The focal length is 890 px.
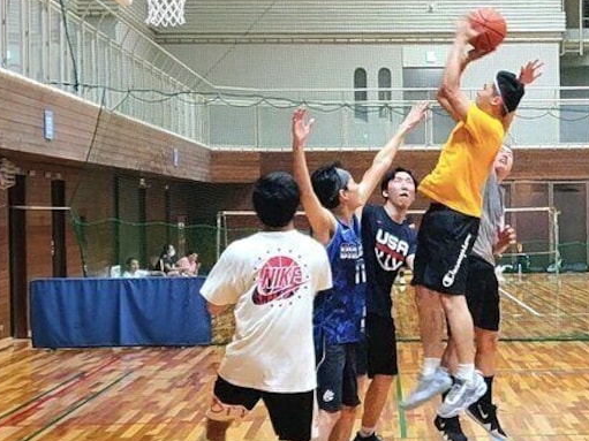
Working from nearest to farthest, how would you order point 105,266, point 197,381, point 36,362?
1. point 197,381
2. point 36,362
3. point 105,266

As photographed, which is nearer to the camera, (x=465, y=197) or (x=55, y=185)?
(x=465, y=197)

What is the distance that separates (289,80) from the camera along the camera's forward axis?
23.9 meters

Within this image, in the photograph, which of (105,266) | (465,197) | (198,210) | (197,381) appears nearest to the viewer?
(465,197)

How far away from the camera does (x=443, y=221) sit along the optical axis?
15.6 feet

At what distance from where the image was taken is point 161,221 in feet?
60.4

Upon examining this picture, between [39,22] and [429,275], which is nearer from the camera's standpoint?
[429,275]

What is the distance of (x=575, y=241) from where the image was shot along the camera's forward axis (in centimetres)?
2329

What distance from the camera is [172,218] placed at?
19.1m

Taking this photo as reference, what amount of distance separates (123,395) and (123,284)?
3.16 m

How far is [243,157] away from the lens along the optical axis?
21237 mm

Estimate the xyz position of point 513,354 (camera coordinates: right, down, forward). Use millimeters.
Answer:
(2696, 1649, 10803)

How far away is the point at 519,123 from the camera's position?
849 inches

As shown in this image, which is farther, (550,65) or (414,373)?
(550,65)

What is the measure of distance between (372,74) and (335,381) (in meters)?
20.1

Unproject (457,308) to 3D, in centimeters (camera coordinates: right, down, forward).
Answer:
(89, 48, 480)

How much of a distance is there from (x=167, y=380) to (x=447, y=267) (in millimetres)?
5416

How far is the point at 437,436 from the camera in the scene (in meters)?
6.76

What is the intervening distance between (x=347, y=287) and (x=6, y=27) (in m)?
7.62

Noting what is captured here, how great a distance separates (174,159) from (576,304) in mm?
8206

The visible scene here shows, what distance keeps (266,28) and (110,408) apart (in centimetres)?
1709

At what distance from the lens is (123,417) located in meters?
7.80

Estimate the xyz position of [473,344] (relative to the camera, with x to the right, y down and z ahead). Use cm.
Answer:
(101, 70, 497)
